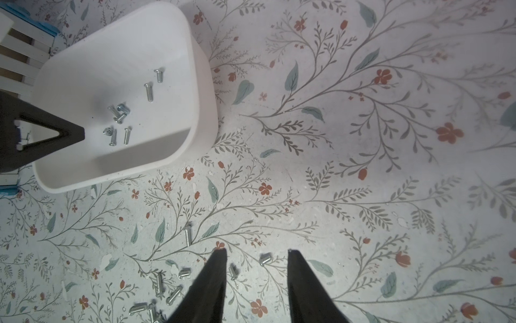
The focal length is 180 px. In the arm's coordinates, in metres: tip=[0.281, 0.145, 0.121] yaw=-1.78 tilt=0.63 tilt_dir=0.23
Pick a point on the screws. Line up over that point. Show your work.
Screws: pixel (159, 282)
Going straight down, the gripper lands at: (286, 217)
Gap right in the picture ≈ -0.166 m
Gap up in the picture ≈ -0.086 m
Picture right, in the arm's axes = (cos(yaw), sin(yaw)) = (cos(-1.78), sin(-1.78)) = (-0.208, -0.978)
Picture up, in the arm's axes = (-sin(yaw), cos(yaw)) = (0.978, -0.208)
Move = gap right · picture right + gap up · picture up = -0.166 · (-0.208, -0.978) + (-0.086) · (0.978, -0.208) = (-0.050, 0.180) m
Target = tip + move = (0.281, 0.145) + (-0.050, 0.180) = (0.231, 0.325) m
Length of the move = √((-0.050)² + 0.180²) = 0.187 m
Lined up already (within 0.02 m)? 0.187 ≥ 0.02, so no
